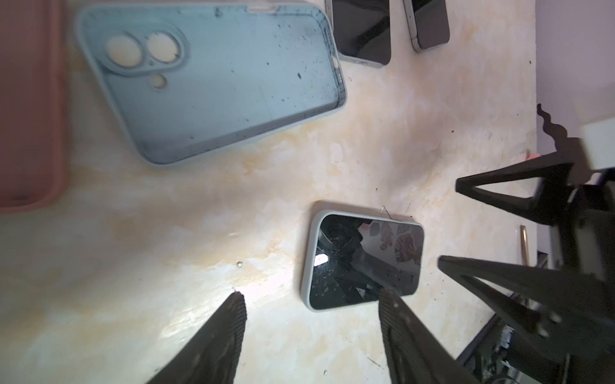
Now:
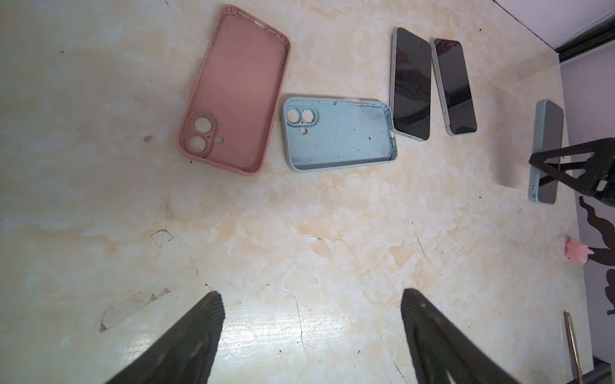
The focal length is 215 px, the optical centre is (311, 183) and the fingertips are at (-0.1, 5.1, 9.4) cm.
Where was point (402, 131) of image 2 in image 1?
[351, 56]
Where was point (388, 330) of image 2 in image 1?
[358, 329]
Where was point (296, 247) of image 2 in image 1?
[197, 292]
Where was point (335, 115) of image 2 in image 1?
[224, 38]
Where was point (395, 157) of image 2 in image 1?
[345, 100]
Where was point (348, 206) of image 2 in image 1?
[280, 197]
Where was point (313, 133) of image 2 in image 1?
[183, 83]
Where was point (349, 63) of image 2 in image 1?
out of view
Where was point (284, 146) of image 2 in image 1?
[114, 124]
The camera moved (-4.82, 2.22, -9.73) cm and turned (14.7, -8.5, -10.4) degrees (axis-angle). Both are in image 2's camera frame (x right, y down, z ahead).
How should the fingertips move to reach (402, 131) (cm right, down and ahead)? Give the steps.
Match in image 1: (351, 56)
Lens distortion: small
Corrected for the turn = (351, 56) rotated by (-14.7, 8.5, 10.4) degrees = (396, 129)
Disparity in x = 396 − 402 = -6 px, too small to triangulate
Depth ≈ 28.9 cm
Right of the camera ≈ 12.2 cm
Down from the camera ≈ -6.5 cm
Offset = (right, down, depth) − fingertips = (12.2, -6.5, 28.9) − (-0.1, 5.1, 9.4) = (12.3, -11.6, 19.5) cm
Would closing now pinch that exact spot? no
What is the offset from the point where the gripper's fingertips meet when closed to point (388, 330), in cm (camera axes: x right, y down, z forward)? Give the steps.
Match in image 1: (358, 329)
Lens distortion: small
Corrected for the turn = (358, 329) rotated by (-14.7, 8.5, 10.4) degrees = (368, 451)
Disparity in y = 451 − 330 = 121 px
Pixels from centre = 451 − 183 = 268 px
Depth = (focal length × move down − pixels from centre × move ahead) ÷ disparity = (215 × 2.22 − 268 × (-9.73)) ÷ 121 = (477.3 − (-2607.64)) ÷ 121 = 3084.94 ÷ 121 = 25.5 cm
Right of the camera ≈ 9.1 cm
Down from the camera ≈ 16.4 cm
Offset = (right, down, depth) − fingertips = (9.1, 16.4, 25.5) − (-0.1, 5.1, 9.4) = (9.2, 11.3, 16.1) cm
Would closing now pinch that exact spot? no
